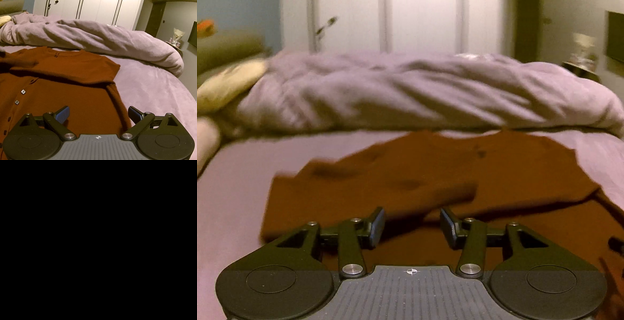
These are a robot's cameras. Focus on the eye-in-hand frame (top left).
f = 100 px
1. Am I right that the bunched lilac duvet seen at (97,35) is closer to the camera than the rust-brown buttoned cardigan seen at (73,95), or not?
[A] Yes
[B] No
B
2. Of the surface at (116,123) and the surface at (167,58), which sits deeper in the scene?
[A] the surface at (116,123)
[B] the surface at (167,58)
B
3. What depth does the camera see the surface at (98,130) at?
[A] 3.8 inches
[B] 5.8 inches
B
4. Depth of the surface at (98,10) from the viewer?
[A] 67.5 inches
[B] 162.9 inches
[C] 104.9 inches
A
